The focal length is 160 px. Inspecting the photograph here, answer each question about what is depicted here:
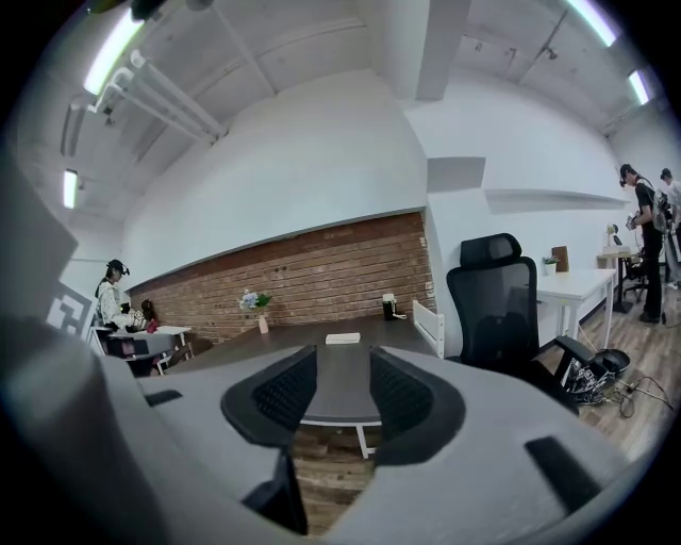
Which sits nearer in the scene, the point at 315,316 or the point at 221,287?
the point at 315,316

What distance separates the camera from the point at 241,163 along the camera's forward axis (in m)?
1.165

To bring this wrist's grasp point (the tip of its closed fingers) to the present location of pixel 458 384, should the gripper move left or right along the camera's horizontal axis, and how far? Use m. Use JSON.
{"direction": "right", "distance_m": 0.058}

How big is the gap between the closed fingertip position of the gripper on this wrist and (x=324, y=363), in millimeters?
563

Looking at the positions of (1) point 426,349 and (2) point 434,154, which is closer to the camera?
(1) point 426,349

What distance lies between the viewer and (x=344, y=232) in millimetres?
1134

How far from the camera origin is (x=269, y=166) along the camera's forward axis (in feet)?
3.619

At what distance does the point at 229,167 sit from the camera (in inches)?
46.98

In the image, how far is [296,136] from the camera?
107.0cm

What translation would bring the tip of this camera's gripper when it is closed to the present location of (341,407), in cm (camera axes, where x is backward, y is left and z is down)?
(-22.6, -0.7, 29.8)

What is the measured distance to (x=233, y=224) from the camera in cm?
115.4

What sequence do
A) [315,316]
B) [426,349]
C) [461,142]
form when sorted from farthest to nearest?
[315,316] → [461,142] → [426,349]

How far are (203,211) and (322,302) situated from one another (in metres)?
1.455

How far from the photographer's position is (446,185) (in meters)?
0.809

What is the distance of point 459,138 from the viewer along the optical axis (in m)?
0.667

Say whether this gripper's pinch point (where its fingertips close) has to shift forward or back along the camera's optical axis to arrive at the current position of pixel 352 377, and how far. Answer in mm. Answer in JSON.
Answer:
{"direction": "forward", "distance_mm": 349}

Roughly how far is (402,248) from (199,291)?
6.628ft

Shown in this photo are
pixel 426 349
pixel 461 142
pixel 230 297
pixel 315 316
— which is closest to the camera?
pixel 426 349

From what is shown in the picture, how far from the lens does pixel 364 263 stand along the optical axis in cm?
110.6

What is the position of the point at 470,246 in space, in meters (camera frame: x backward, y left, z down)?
(-0.745, -0.718, -0.122)

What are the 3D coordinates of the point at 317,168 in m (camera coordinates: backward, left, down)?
(-1.028, 0.166, -0.708)

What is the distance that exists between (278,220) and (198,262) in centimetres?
105.8

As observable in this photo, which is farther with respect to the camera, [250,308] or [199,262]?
[199,262]

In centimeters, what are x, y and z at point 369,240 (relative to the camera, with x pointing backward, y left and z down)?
(-110.2, -20.1, -19.9)

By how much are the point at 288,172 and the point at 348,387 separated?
1319 mm

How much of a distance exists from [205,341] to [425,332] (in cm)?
175.8

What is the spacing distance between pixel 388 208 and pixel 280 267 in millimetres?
901
